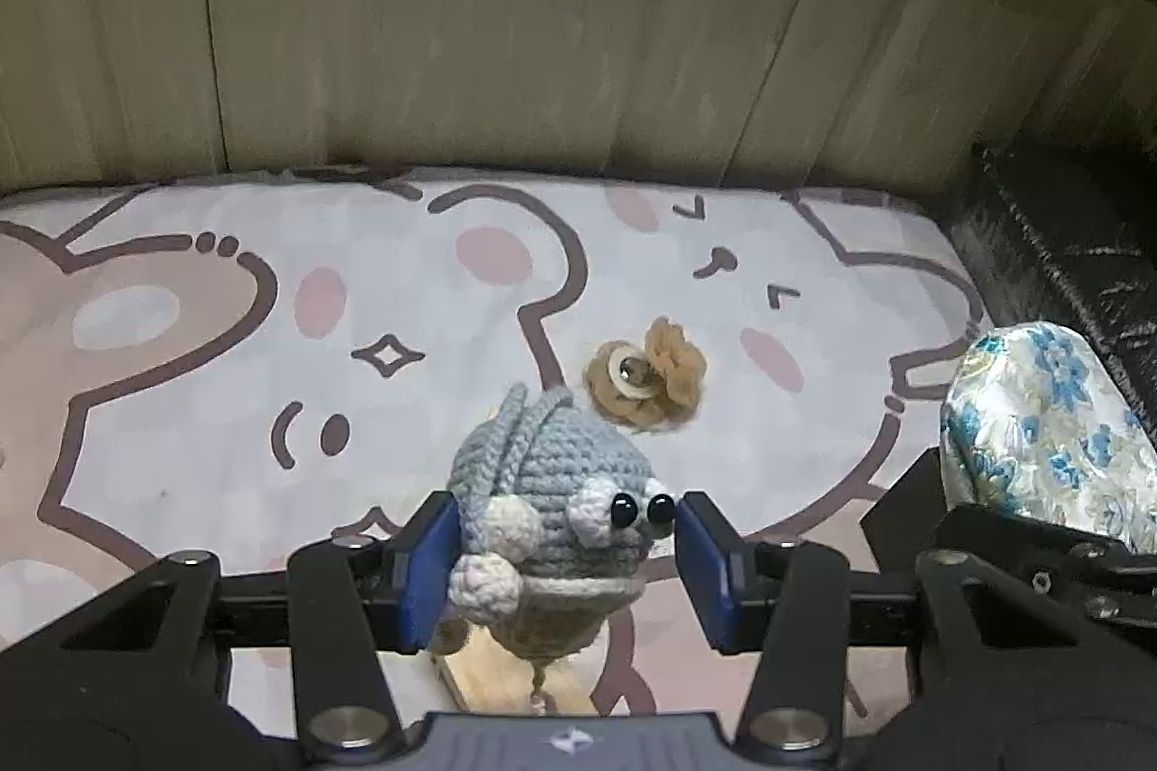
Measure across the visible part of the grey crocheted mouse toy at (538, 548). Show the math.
True size ≈ 4.5 cm
Opposite edges: (447, 481), (623, 611)
Size in the image = √((623 - 447)² + (611 - 481)²) = 219 px
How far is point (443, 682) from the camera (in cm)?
27.5
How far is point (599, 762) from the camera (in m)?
0.06
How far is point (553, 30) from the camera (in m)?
0.41
